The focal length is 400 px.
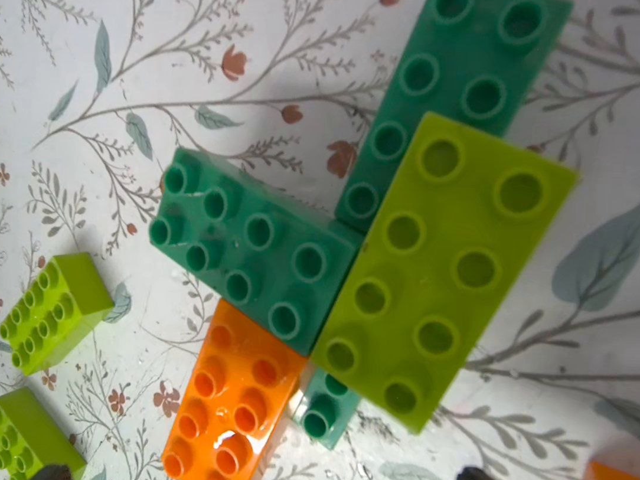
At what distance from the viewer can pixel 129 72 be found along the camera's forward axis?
172 millimetres

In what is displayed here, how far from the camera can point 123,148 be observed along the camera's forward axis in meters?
0.176

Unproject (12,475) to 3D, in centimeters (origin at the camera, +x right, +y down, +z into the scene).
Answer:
(-17.3, 12.4, 19.3)

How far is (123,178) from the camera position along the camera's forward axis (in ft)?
0.583

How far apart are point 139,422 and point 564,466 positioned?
176 millimetres

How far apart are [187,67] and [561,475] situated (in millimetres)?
184

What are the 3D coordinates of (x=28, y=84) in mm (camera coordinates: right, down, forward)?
(-158, -79, 198)

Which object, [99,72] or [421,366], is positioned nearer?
[421,366]

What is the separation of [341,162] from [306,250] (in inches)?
1.88

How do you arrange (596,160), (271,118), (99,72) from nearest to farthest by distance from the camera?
1. (596,160)
2. (271,118)
3. (99,72)

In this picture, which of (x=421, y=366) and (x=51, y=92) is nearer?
(x=421, y=366)

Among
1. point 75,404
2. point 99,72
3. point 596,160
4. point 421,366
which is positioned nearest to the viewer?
point 421,366

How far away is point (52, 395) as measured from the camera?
211mm

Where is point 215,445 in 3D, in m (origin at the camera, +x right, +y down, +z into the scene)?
(-0.036, 0.065, 0.128)

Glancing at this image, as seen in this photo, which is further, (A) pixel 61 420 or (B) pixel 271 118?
(A) pixel 61 420

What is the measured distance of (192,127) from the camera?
0.161 meters

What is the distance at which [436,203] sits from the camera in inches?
3.58

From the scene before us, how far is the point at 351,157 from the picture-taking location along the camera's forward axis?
13.9 centimetres

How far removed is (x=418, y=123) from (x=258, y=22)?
0.077 m

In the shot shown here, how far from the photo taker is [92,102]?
7.13 inches

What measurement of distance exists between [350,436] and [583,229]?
0.095 meters

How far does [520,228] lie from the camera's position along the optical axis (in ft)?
0.282

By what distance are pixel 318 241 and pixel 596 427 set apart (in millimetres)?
92
